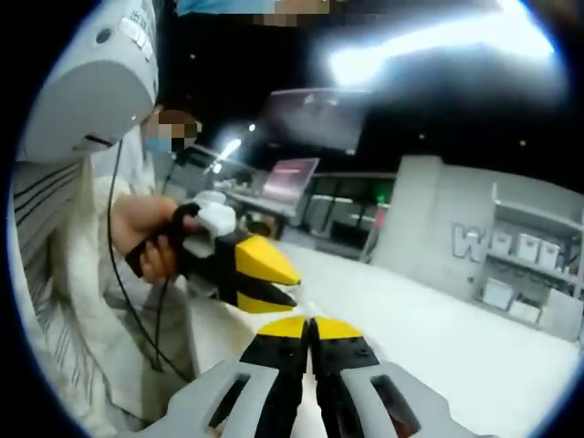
Input: how far behind the surface at column 338, row 355, depth-wise, is the surface at column 192, row 321? Round it.
Output: 6 centimetres
Input: how far behind the surface at column 343, row 116, depth-wise, is the surface at column 354, row 190? Round it.
Output: 328 centimetres
Input: how far behind the surface at column 341, row 284, depth-wise, is the surface at column 301, row 182? Round it.
Output: 34 centimetres
Input: Please tell me the depth of the surface at column 432, row 187 as seen from the camera. Round it.
Output: 258 centimetres
Input: How far is the surface at column 343, row 116 to the surface at column 301, row 182? Round it.
Output: 35 centimetres
